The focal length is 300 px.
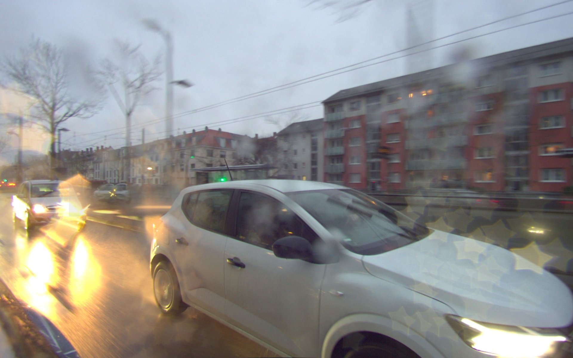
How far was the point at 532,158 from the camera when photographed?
30528mm

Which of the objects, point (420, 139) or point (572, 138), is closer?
point (572, 138)

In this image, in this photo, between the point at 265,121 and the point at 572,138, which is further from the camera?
the point at 572,138

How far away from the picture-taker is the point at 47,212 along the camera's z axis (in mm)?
10418

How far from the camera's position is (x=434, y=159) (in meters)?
36.6

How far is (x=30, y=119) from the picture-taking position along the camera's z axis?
1972 centimetres

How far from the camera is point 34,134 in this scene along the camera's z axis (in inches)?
917

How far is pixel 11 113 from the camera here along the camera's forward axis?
68.1 ft

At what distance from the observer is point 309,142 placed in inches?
2206

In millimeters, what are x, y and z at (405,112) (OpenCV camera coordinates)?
(16195, -8362, 39136)

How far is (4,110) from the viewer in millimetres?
20997

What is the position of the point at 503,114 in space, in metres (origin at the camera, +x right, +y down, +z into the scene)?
(23.91, -6.70, 32.22)

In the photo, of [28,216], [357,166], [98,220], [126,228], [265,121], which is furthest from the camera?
[357,166]

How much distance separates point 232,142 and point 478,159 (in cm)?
5144

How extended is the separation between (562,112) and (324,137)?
27.6m

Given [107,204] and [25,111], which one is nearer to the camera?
[107,204]

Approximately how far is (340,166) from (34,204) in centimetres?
3873

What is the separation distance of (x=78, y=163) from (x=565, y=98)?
70.7 m

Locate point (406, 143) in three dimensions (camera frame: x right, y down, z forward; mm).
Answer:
(16205, -4391, 38938)

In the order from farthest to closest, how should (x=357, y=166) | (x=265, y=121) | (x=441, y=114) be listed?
(x=357, y=166), (x=441, y=114), (x=265, y=121)

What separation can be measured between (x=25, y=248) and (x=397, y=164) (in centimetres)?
3831

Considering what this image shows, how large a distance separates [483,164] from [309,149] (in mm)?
28863

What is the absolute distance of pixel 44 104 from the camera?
19.9m
